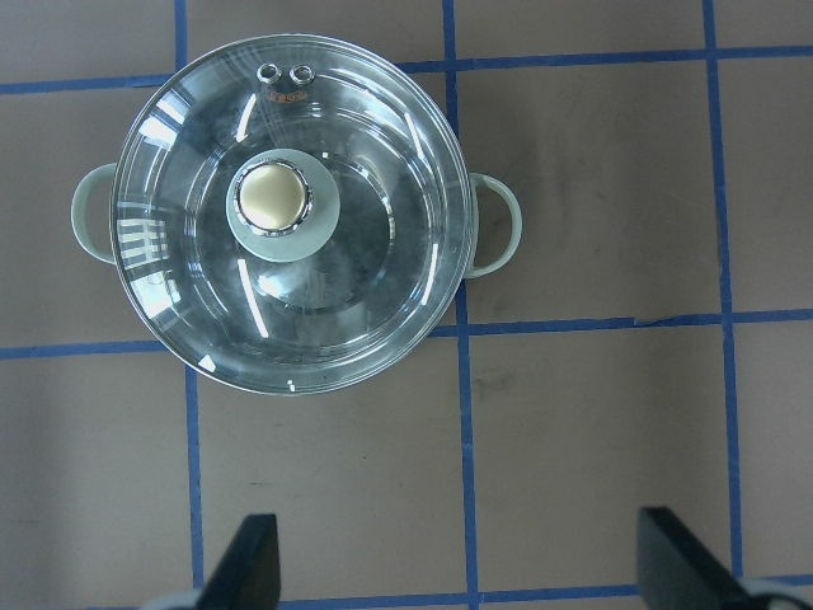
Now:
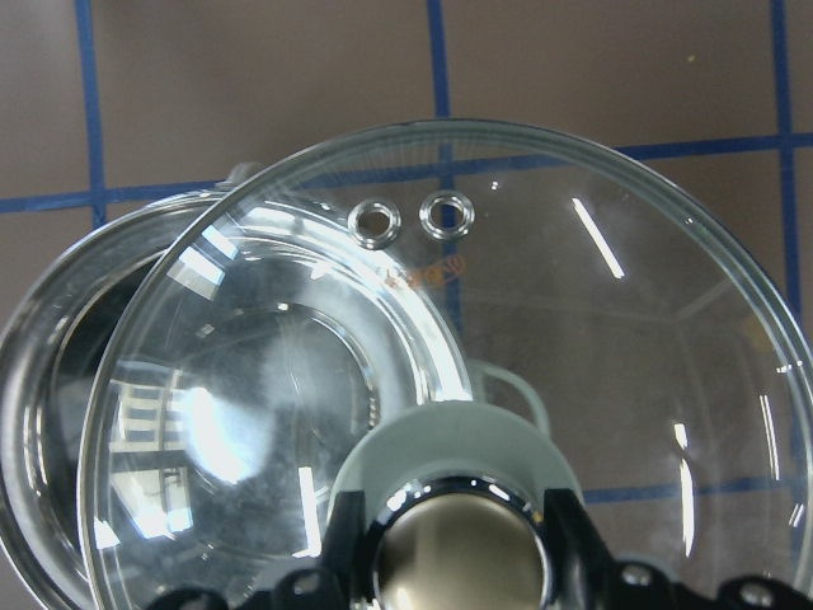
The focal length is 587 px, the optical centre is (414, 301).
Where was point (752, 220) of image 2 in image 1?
[684, 113]
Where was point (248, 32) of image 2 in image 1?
out of view
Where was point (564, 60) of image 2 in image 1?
out of view
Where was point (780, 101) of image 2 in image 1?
[707, 23]
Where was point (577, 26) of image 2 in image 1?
out of view
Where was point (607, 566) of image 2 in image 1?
on the gripper
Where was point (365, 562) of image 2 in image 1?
moved
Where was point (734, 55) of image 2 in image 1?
out of view
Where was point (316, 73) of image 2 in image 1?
out of view
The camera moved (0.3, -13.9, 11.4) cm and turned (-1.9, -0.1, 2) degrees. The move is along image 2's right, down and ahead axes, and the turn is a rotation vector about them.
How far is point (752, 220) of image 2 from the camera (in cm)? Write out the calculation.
Match in image 1: (684, 113)
Lens distortion: small
Corrected for the turn = (684, 113) rotated by (1.9, 0.1, -2) degrees = (681, 82)
Parallax in y = 82 − 220 = -138 px
Pixels from centre = 82 − 301 = -219 px
Depth = (focal length × move down − pixels from centre × move ahead) / parallax = (587 × (-13.9) − (-219) × 11.4) / (-138) = (-8159.3 − (-2496.6)) / (-138) = -5662.7 / (-138) = 41.0 cm
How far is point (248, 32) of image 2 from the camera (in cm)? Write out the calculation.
Match in image 1: out of view, so can't triangulate
Depth by eye ≈ 40.3 cm
